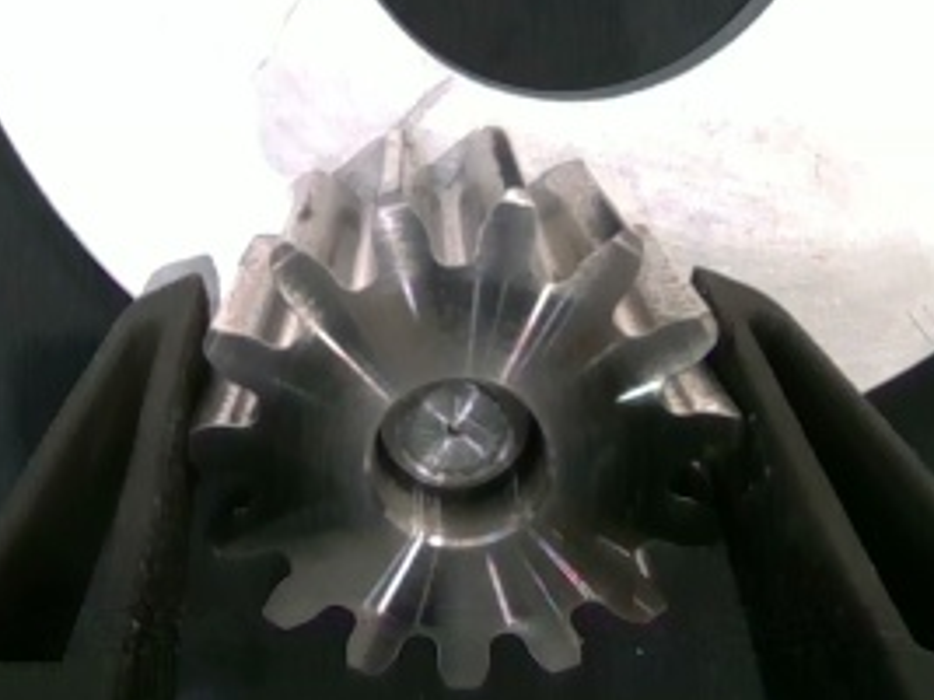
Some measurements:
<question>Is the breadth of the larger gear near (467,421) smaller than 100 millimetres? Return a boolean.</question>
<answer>True</answer>
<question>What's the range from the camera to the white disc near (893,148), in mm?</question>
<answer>121 millimetres.</answer>
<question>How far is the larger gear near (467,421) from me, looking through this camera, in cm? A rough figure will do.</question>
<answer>10 centimetres.</answer>
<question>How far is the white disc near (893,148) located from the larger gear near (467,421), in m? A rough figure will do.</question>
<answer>0.06 metres.</answer>
